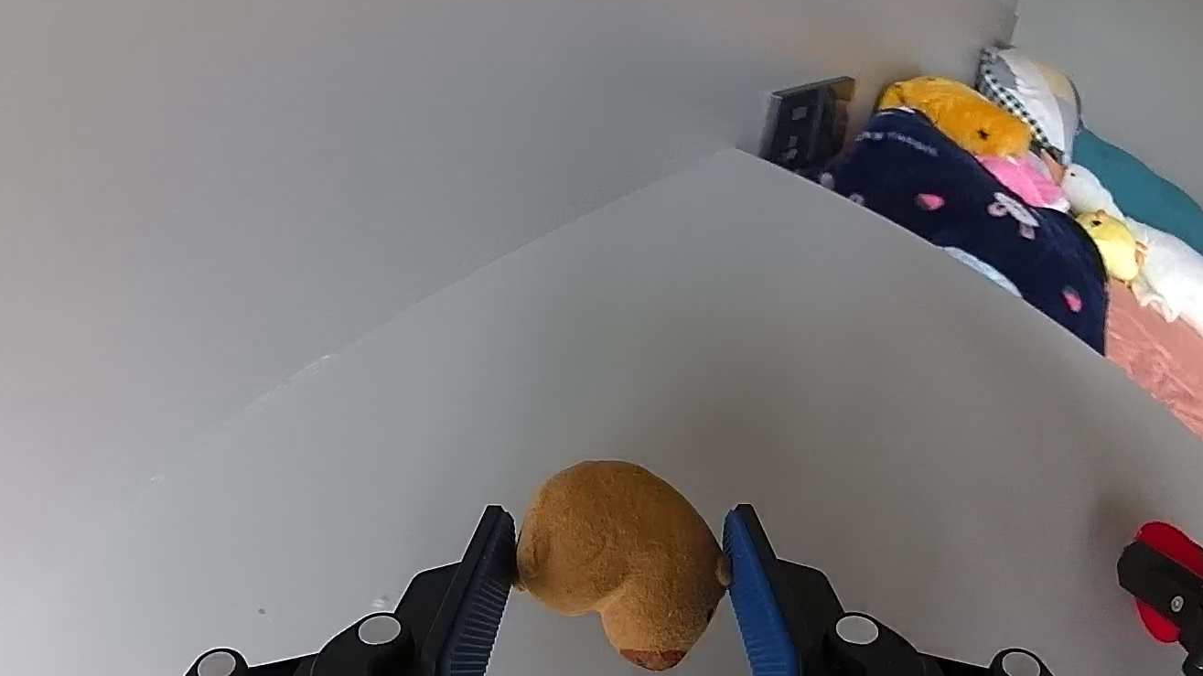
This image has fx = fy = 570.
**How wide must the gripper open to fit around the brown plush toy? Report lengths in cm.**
3.0 centimeters wide.

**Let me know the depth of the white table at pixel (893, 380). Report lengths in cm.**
Around 23.0 centimeters.

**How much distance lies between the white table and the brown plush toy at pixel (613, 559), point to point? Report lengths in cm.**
It comes to 18.3 centimeters.

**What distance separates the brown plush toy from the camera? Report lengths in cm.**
The camera is 9.8 centimeters from the brown plush toy.

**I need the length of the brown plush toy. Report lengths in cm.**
around 4.2 centimeters

